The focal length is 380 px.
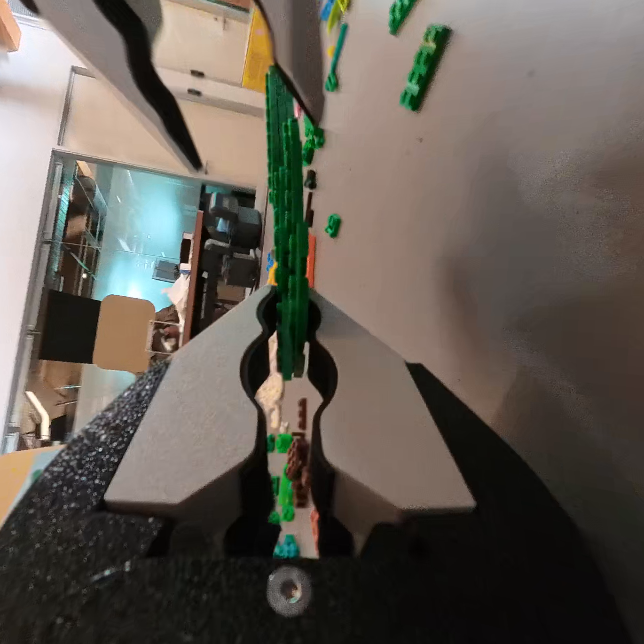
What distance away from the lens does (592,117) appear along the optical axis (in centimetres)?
10.1

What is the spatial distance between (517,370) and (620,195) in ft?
0.154

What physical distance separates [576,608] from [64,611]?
0.068 metres

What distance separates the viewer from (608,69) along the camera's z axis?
98 mm

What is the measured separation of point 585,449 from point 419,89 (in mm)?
160

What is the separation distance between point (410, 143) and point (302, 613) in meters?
0.189

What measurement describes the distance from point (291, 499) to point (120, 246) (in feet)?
13.773

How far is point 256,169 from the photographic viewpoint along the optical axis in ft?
14.293

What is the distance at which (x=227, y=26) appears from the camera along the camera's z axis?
449.9 cm

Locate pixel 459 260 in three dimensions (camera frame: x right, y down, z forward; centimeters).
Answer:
(4.7, -2.2, 14.0)

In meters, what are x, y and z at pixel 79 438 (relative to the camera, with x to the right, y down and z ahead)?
(-0.048, 0.023, 0.070)

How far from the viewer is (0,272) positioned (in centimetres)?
330.0

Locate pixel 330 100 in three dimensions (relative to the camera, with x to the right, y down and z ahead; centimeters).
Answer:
(0.3, -18.9, 32.7)

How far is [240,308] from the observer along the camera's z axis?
11.4 centimetres

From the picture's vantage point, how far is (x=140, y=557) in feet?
0.174

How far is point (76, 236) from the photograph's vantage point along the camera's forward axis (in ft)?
12.057

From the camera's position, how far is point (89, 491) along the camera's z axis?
2.40 inches

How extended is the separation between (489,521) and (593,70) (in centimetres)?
10.9
